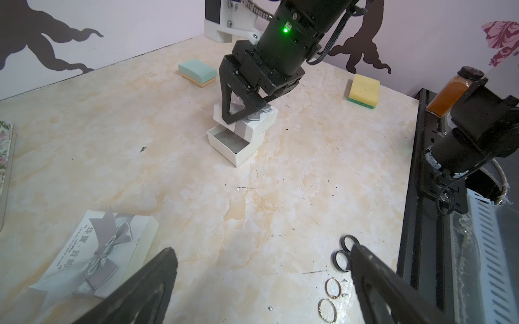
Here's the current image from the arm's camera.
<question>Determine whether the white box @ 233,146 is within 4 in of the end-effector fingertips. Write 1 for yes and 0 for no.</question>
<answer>0</answer>
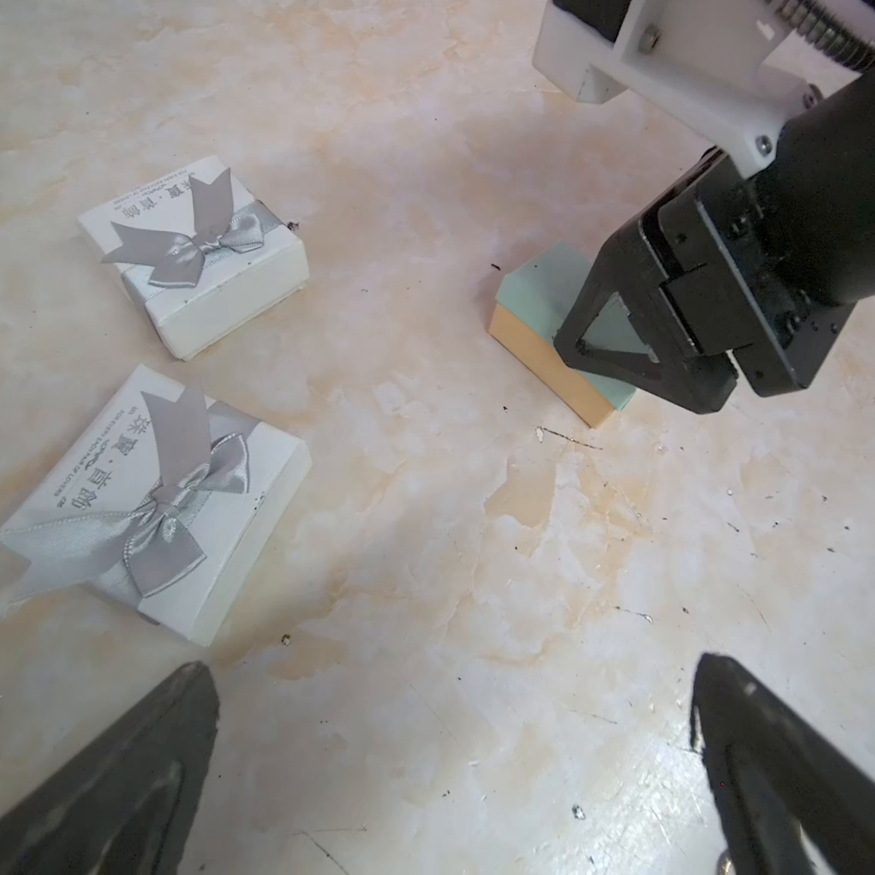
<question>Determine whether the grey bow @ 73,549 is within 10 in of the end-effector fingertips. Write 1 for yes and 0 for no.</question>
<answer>1</answer>
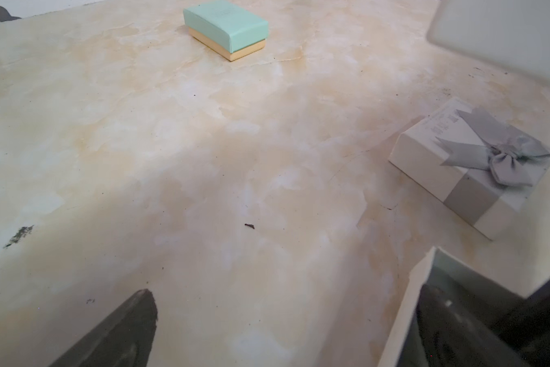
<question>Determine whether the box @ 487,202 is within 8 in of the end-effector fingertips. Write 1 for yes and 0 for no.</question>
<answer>1</answer>
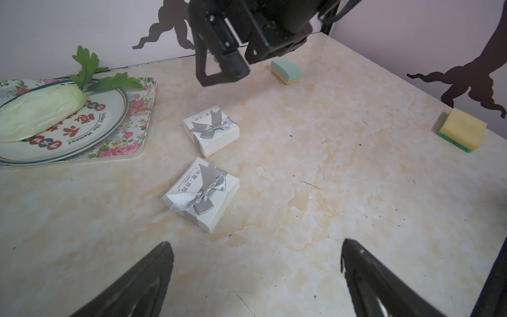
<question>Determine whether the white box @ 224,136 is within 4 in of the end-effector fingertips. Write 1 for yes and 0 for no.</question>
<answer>0</answer>
